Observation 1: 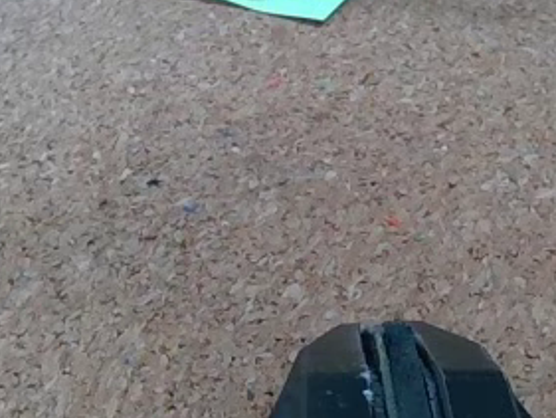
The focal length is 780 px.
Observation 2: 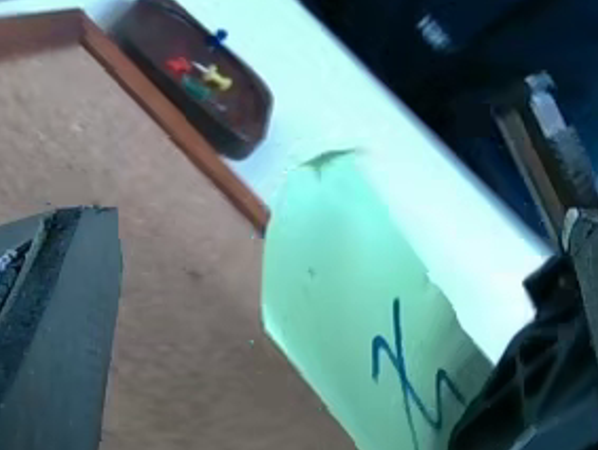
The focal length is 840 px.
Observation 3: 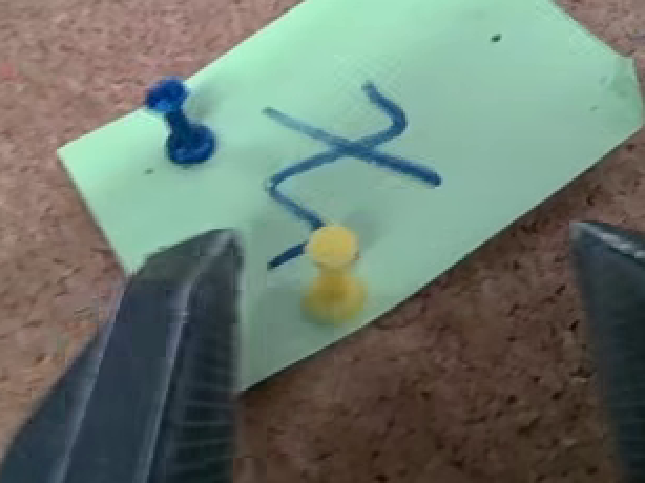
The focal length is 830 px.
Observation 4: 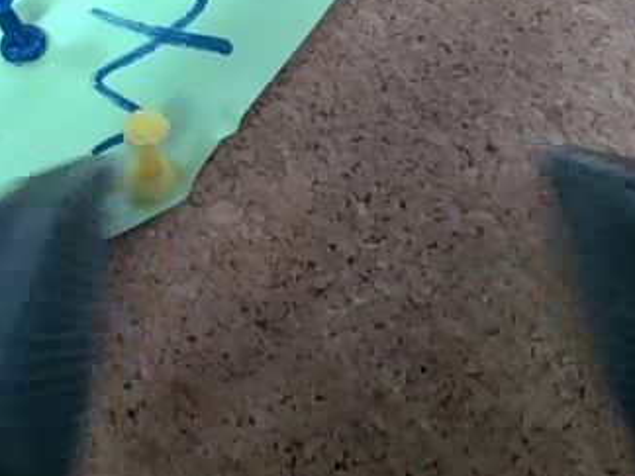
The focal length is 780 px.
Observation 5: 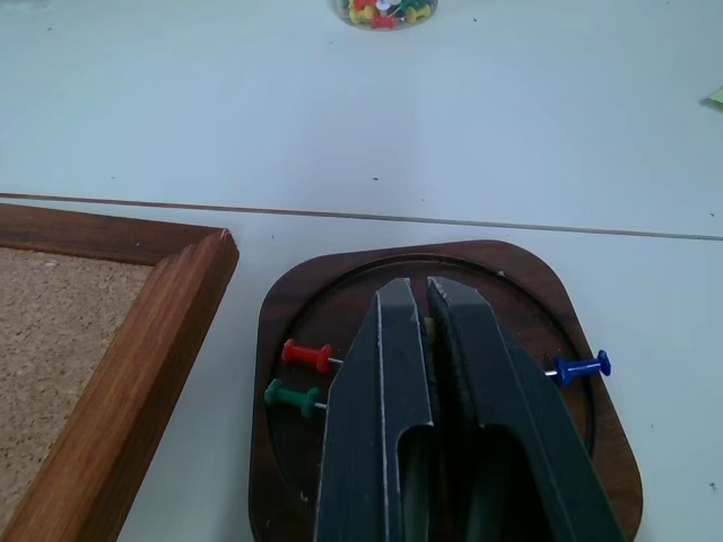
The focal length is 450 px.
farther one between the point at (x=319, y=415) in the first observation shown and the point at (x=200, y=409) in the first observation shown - the point at (x=200, y=409) in the first observation shown
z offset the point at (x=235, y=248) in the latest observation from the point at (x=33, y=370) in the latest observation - 3 centimeters
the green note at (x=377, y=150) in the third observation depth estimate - 12 centimeters
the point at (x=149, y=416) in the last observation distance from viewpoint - 12 centimeters
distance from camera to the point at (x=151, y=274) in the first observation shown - 12 centimeters
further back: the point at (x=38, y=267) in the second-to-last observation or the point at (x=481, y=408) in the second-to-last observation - the point at (x=481, y=408) in the second-to-last observation
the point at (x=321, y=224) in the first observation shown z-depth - 13 centimeters
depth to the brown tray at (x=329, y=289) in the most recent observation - 14 centimeters
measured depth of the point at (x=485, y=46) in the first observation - 16 centimeters
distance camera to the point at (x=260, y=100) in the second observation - 43 centimeters
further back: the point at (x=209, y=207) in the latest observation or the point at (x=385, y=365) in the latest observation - the point at (x=209, y=207) in the latest observation
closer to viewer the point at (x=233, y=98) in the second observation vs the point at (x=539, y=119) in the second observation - the point at (x=539, y=119) in the second observation
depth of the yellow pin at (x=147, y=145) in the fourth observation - 10 centimeters
